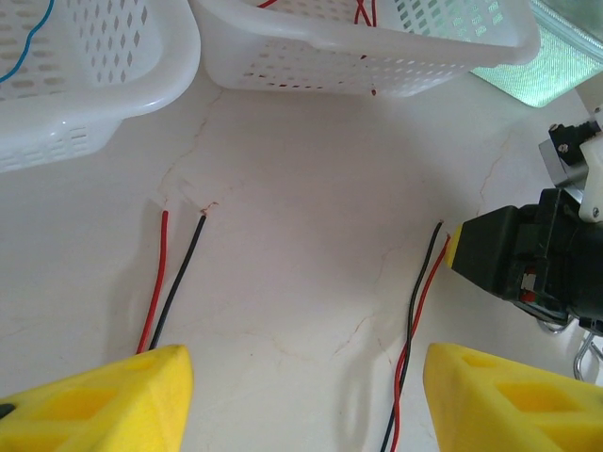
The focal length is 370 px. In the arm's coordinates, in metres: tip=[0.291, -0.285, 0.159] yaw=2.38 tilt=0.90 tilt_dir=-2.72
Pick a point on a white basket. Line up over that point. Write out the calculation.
White basket: pixel (107, 61)
Spot straight below the gripper: (205, 366)
Error right in the picture ≈ -0.074 m
Error up in the picture ≈ 0.157 m
Picture right, in the arm's axes = (cos(yaw), sin(yaw)) = (cos(2.38), sin(2.38)) = (-0.724, 0.690)
Picture up, in the arm's axes = (-sin(yaw), cos(yaw)) = (-0.690, -0.724)
Move = error right · picture right + error up · picture up = -0.074 · (-0.724, 0.690) + 0.157 · (-0.690, -0.724) = (-0.055, -0.165) m
Target = tip + move = (0.291, -0.285) + (-0.055, -0.165) = (0.236, -0.450) m
Length of the move = √((-0.055)² + (-0.165)²) = 0.174 m
Lined up before the move (within 0.02 m)? 0.174 ≥ 0.02, so no
